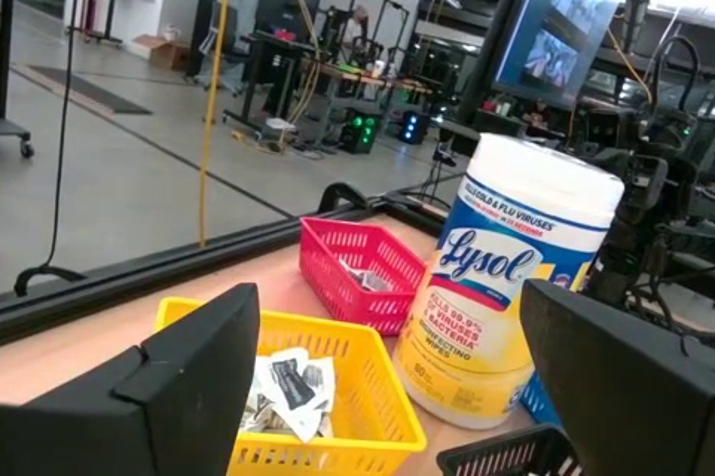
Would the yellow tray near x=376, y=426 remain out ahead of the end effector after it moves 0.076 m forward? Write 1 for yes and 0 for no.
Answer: 1
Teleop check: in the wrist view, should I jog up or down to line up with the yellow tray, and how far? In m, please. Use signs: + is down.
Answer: 0.17
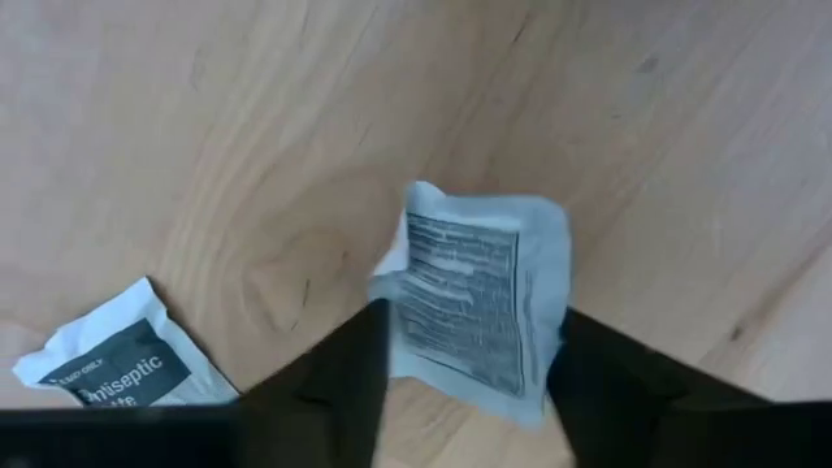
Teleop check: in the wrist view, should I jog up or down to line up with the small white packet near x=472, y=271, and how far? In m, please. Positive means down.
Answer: -0.02
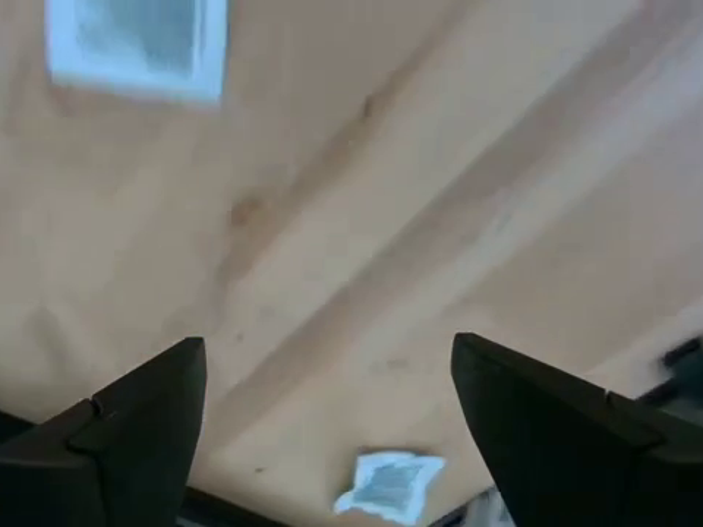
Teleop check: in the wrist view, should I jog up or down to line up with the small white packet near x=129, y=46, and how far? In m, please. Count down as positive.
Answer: -0.07
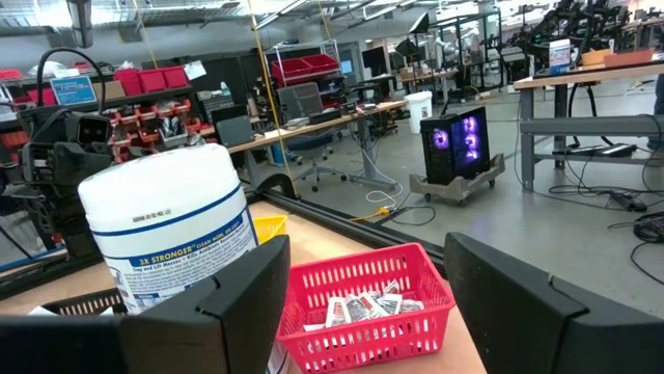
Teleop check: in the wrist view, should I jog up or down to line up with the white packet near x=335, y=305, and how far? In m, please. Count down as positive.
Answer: 0.18
